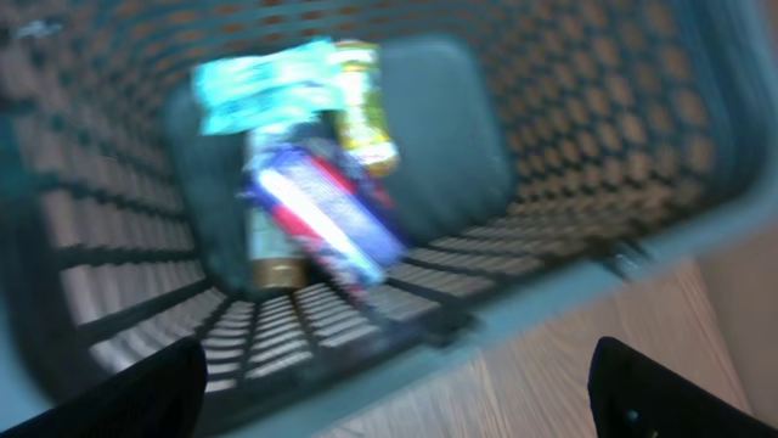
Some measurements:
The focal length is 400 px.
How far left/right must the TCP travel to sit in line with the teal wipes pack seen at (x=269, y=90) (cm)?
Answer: Roughly 11.7 cm left for the teal wipes pack seen at (x=269, y=90).
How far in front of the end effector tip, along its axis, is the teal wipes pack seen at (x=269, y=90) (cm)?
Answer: 32.5 cm.
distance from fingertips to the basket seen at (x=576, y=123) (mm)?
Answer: About 359 mm from the basket seen at (x=576, y=123).
